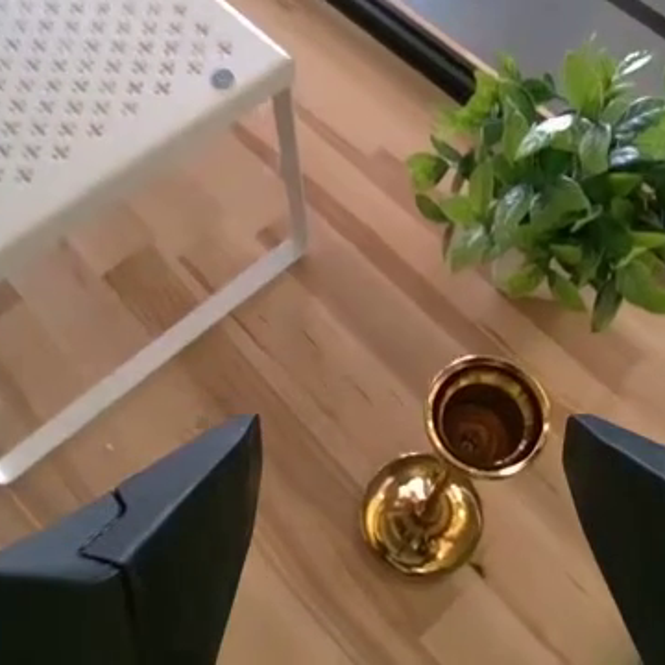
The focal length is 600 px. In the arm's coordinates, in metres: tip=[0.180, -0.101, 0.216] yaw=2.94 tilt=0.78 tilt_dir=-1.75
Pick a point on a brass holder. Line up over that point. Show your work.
Brass holder: at (486, 399)
Where the gripper would land: (397, 538)
Error right in the image ≈ 0.022 m
Error up in the image ≈ 0.023 m
Image right, in the arm's axes = (cos(yaw), sin(yaw)) = (cos(2.94), sin(2.94)) = (-0.980, 0.200)
Image up, in the arm's axes = (-sin(yaw), cos(yaw)) = (-0.200, -0.980)
Move = error right * image right + error up * image up = 0.022 * (-0.980, 0.200) + 0.023 * (-0.200, -0.980) = (-0.026, -0.018) m
Goal = tip + move = (0.180, -0.101) + (-0.026, -0.018) = (0.154, -0.119) m
Length of the move = sqrt((-0.026)^2 + (-0.018)^2) = 0.032 m
Lined up before the move (within 0.02 m)? 0.032 >= 0.02, so no
